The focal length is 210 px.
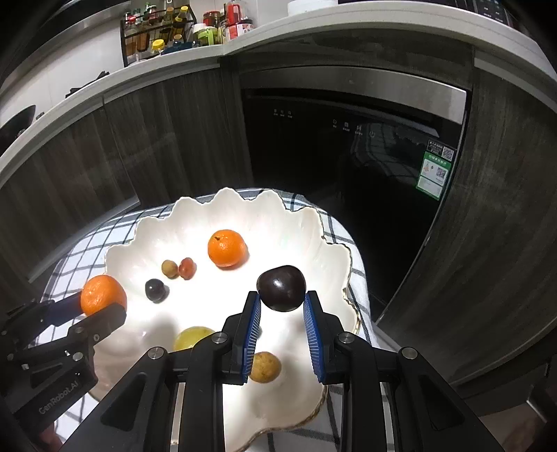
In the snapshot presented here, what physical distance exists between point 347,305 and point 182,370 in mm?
117

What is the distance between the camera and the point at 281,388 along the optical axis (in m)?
0.140

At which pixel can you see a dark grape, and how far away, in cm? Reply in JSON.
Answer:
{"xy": [155, 289], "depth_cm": 21.5}

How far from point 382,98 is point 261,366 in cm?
37.2

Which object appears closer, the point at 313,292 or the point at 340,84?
the point at 313,292

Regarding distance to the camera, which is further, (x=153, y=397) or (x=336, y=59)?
(x=336, y=59)

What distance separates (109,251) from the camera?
0.679ft

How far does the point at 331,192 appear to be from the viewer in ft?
1.542

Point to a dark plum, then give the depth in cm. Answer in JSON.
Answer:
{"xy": [281, 287], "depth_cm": 11.2}

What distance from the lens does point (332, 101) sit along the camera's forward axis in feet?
1.089

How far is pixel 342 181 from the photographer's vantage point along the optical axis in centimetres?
42.6

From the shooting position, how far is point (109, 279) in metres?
0.128

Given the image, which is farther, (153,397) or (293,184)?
(293,184)

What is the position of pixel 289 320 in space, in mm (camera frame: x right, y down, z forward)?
(8, 78, 195)

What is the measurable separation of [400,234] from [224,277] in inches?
12.52

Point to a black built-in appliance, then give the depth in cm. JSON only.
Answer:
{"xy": [348, 149], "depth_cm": 36.7}

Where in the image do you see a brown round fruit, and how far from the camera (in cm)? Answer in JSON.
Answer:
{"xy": [265, 366], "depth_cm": 14.6}

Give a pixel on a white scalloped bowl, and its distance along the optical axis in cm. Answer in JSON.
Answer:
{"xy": [299, 222], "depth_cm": 22.3}

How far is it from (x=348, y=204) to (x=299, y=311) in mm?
315

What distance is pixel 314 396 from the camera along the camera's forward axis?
102 mm

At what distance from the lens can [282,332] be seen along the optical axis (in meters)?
0.187

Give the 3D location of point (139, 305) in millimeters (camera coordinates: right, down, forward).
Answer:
(-174, 81, 212)
